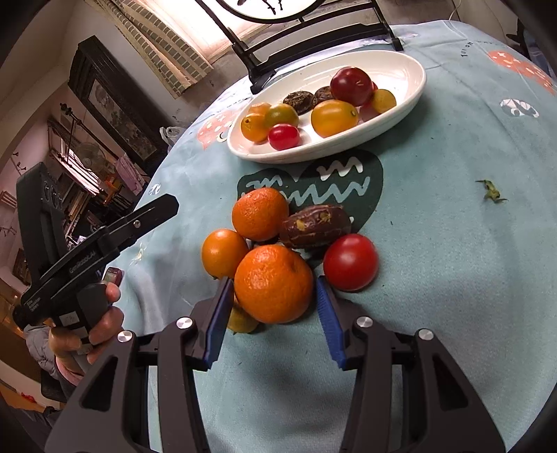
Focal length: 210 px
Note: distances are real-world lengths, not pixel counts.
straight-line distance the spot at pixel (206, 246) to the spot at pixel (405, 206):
0.15 metres
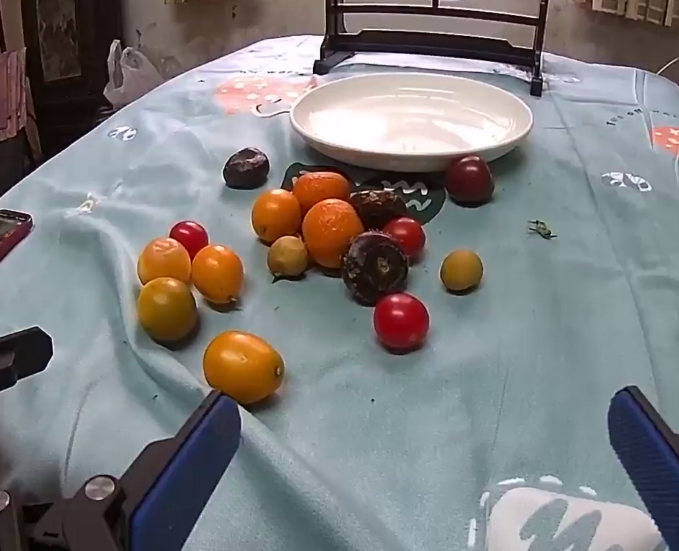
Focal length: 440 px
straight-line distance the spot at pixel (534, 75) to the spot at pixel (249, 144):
0.43 metres
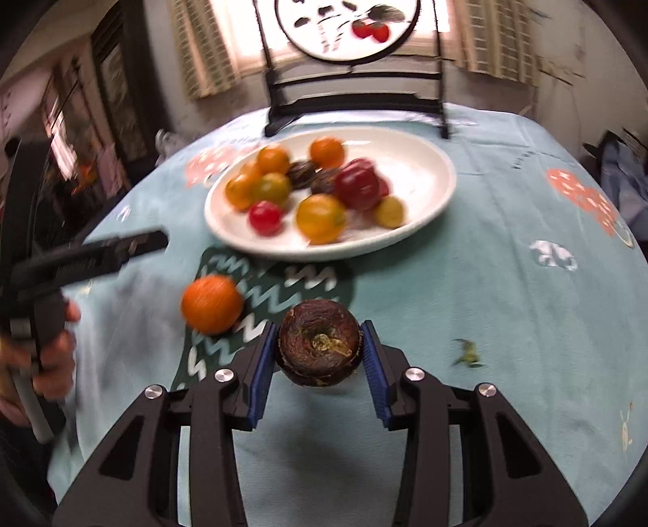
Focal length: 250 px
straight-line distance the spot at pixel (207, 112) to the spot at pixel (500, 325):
1.60 metres
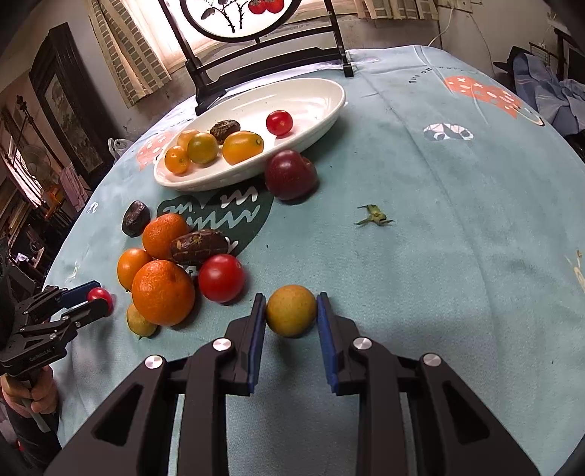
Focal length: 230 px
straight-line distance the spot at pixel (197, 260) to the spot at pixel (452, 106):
0.31 metres
